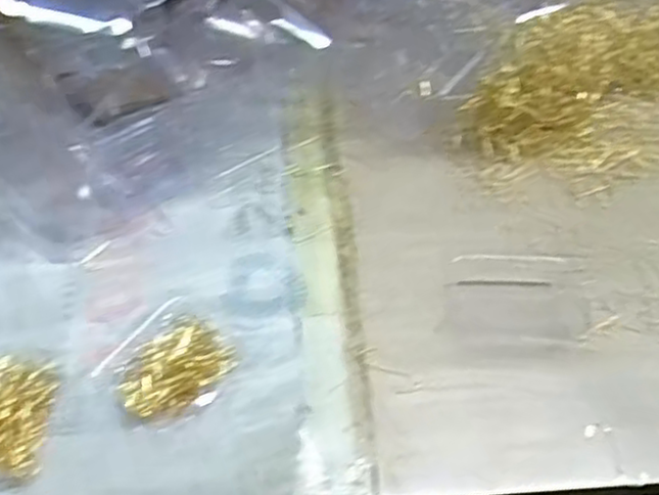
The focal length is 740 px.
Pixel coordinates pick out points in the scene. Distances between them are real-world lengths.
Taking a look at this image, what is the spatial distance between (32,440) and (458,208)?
32.6 centimetres

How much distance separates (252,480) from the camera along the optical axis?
1.330ft

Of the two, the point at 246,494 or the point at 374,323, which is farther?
the point at 374,323

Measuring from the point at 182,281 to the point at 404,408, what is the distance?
0.170 m

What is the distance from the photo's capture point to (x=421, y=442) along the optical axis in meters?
0.427

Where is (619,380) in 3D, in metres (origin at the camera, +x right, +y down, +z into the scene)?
(0.179, 0.082, 0.454)

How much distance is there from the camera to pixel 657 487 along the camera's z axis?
408mm

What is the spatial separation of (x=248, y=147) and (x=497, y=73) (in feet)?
0.668

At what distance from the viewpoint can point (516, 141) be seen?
22.77 inches

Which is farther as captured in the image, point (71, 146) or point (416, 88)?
point (416, 88)

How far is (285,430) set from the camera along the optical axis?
1.401ft

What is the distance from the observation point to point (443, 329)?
47.3 cm

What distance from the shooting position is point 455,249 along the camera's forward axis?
52.7 cm

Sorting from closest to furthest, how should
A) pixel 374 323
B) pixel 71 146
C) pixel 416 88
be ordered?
1. pixel 374 323
2. pixel 71 146
3. pixel 416 88

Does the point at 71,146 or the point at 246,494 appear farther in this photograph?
the point at 71,146

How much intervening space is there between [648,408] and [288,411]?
216mm

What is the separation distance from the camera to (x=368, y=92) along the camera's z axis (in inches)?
24.70

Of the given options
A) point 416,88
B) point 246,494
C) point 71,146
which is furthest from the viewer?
point 416,88

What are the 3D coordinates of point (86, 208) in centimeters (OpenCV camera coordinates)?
(-17.2, -2.8, 52.8)

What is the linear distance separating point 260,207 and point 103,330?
0.147 meters

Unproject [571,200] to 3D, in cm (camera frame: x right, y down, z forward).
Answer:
(18.4, -3.5, 55.9)

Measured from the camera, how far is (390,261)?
0.517 meters

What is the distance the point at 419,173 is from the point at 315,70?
14.5 cm
